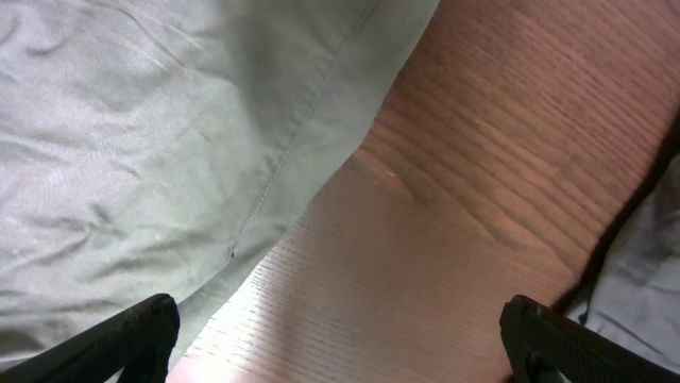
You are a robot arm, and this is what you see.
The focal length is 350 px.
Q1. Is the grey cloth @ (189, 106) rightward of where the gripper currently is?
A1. No

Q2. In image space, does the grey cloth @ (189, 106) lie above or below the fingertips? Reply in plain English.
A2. In the image, the grey cloth @ (189, 106) is above the fingertips.

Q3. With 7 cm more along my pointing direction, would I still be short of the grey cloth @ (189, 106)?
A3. Yes

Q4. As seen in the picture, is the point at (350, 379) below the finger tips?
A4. Yes.

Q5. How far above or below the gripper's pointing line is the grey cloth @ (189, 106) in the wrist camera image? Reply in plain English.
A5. Should be 3.4 cm up.

